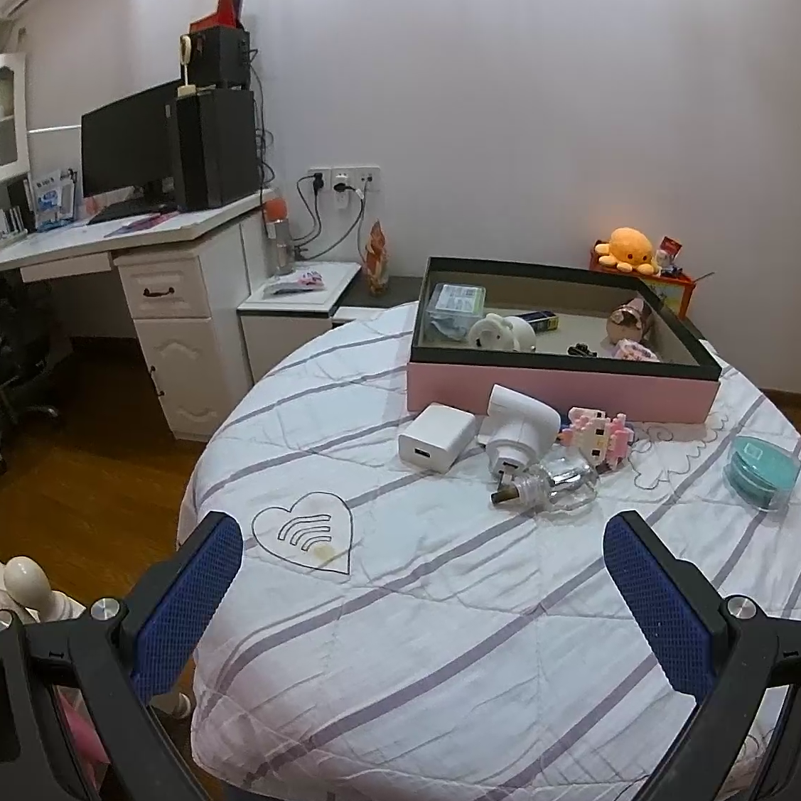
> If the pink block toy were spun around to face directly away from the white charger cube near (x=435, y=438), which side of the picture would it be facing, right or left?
Right.
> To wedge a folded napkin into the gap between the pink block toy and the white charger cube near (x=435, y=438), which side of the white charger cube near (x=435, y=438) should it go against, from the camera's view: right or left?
Right.
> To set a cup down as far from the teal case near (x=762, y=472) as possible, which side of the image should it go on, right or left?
Left.
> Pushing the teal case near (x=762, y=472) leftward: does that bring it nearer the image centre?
Yes.
